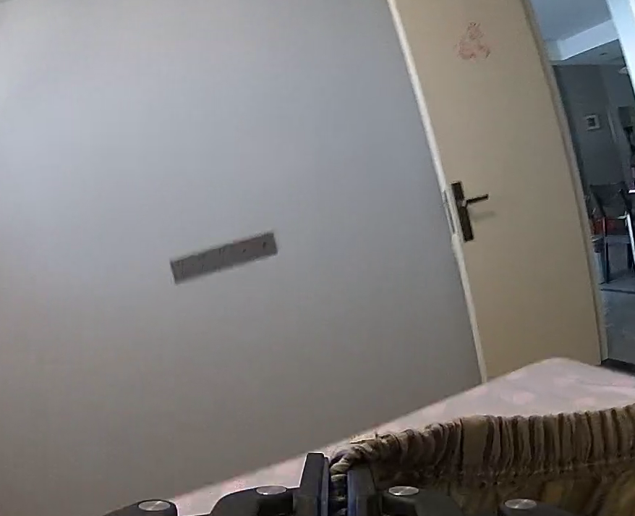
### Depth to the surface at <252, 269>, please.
About 7 ft.

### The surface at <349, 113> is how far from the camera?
I'd estimate 7 ft.

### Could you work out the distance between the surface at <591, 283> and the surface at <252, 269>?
Looks like 5 ft.

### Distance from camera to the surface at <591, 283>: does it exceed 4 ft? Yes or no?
yes

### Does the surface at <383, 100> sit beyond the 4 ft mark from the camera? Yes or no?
yes

